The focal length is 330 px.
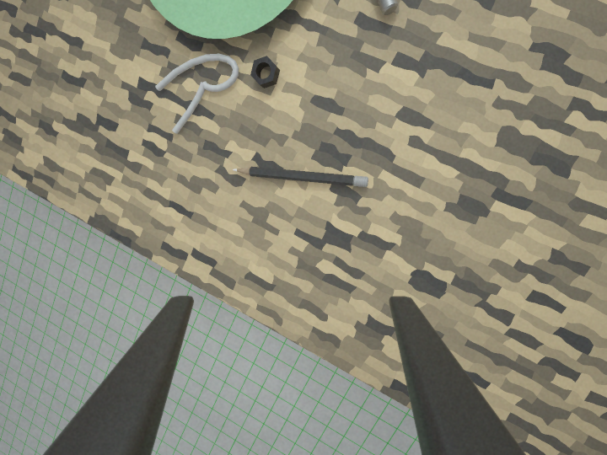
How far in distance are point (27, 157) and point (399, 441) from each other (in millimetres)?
1080

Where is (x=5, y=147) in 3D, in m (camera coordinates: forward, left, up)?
(0.338, 0.308, 0.082)

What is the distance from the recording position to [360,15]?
0.24 m

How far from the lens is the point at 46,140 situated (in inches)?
12.81

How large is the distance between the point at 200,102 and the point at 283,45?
8.5 centimetres

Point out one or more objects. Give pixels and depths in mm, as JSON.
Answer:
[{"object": "nut", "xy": [258, 69], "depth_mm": 262}, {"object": "pencil", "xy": [305, 176], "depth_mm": 264}]

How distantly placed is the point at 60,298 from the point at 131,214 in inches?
44.45

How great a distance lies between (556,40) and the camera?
22.0cm

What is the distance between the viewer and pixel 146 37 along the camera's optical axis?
286mm

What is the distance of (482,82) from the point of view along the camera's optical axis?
0.23 metres

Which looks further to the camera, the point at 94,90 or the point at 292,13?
the point at 94,90

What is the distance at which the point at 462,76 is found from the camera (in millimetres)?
235

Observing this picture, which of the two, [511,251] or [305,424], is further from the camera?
[305,424]

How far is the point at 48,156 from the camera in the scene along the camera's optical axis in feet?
1.07

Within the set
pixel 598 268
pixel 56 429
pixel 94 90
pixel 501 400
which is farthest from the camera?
pixel 56 429

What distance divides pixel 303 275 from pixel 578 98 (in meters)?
0.24

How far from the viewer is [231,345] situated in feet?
3.38

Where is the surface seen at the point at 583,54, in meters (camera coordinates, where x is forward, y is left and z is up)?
(0.217, -0.186, 0.115)
